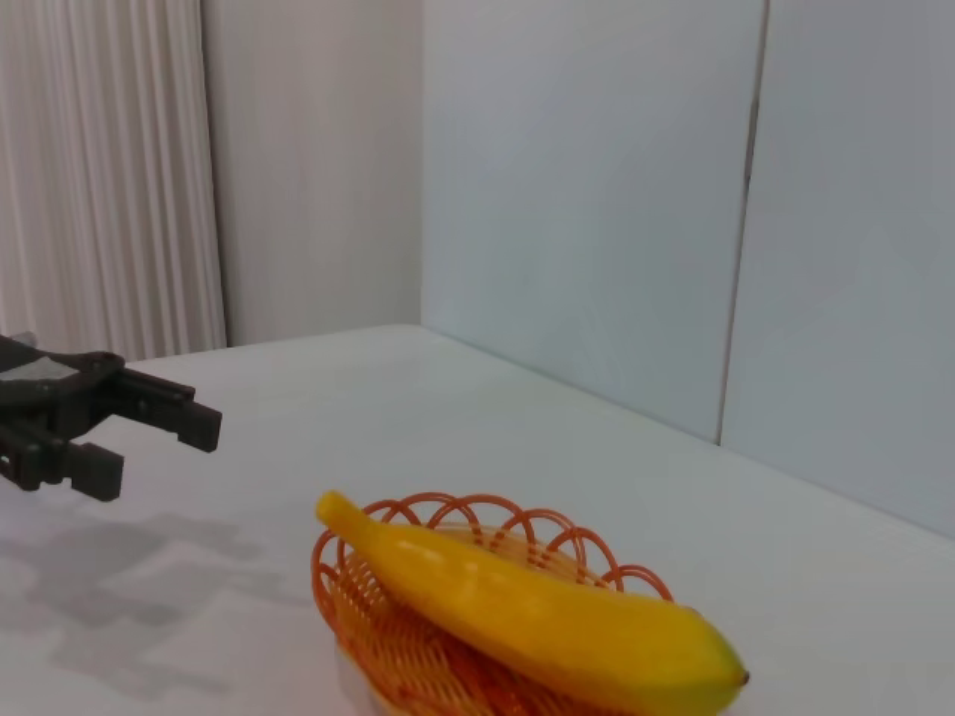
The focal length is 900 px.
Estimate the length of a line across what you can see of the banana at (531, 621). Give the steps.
Actual size ~ 14.6 cm
Edges: (370, 568), (738, 689)
Size in pixels = sqrt((738 - 370)**2 + (689 - 568)**2) = 387 px
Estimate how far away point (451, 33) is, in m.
0.799
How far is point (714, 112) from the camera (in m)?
0.565
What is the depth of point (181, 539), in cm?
47.2
